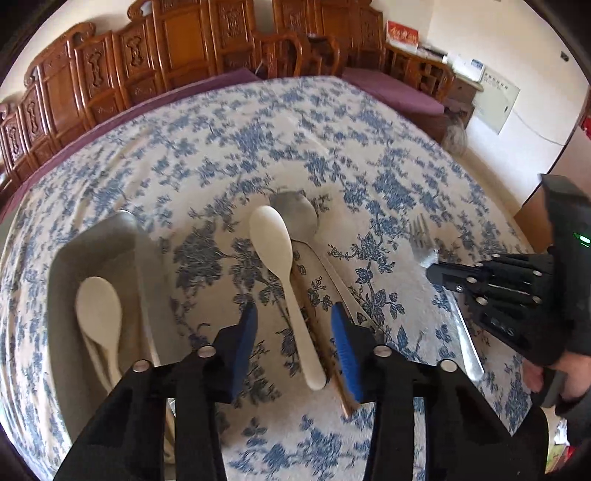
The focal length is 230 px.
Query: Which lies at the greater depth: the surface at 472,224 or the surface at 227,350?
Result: The surface at 472,224.
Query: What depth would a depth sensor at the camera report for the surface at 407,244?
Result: 21.4 cm.
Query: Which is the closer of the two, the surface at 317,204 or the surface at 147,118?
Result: The surface at 317,204.
